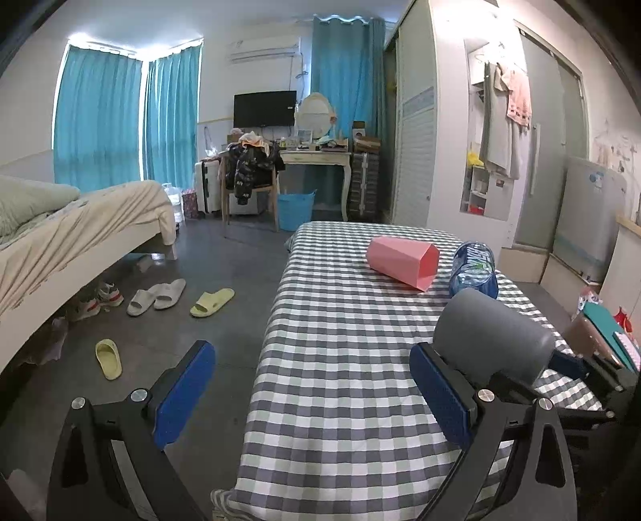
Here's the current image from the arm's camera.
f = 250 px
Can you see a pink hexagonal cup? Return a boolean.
True

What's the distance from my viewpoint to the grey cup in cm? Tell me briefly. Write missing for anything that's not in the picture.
14.7 centimeters or so.

